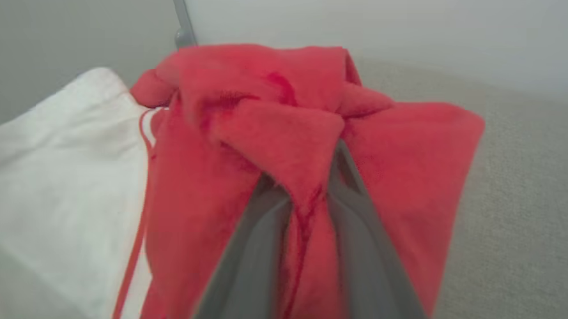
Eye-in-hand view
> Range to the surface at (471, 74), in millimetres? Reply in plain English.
Relative to the camera, the surface at (471, 74) sits at a depth of 468 millimetres.
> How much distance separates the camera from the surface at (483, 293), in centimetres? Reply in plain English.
The surface at (483, 293) is at a depth of 19.2 centimetres.
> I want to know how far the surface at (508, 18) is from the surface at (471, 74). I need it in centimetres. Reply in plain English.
The actual distance between the surface at (508, 18) and the surface at (471, 74) is close to 10.0 centimetres.
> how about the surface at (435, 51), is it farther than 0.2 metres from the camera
yes
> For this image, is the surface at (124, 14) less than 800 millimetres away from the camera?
yes
